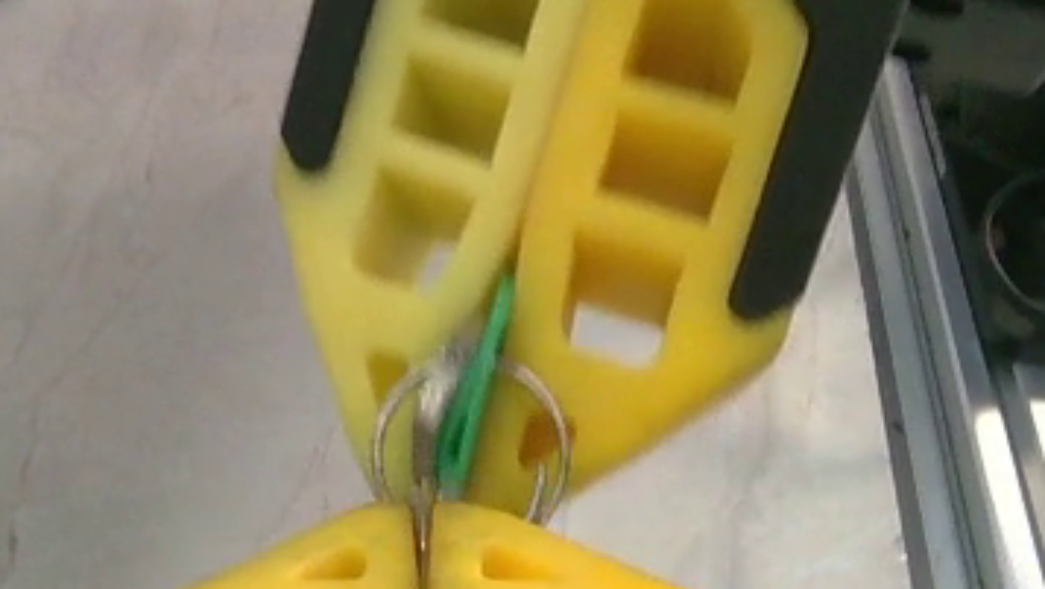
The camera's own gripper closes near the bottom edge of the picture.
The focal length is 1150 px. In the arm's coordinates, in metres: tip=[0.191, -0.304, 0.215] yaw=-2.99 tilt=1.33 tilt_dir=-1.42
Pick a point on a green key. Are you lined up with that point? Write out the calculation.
Green key: pixel (484, 364)
Where the gripper would land if lowered straight down: below the image
Offset right in the image ≈ 0.006 m
Offset up in the image ≈ 0.017 m
Image right, in the arm's axes = (cos(yaw), sin(yaw)) = (cos(-2.99), sin(-2.99)) = (-0.989, -0.151)
Image up, in the arm's axes = (-sin(yaw), cos(yaw)) = (0.151, -0.989)
Move = offset right × image right + offset up × image up = 0.006 × (-0.989, -0.151) + 0.017 × (0.151, -0.989) = (-0.003, -0.018) m
Target = tip + move = (0.191, -0.304) + (-0.003, -0.018) = (0.188, -0.322) m
Distance to move = √((-0.003)² + (-0.018)²) = 0.018 m
Lined up (within 0.02 m)? 0.018 < 0.02, so yes
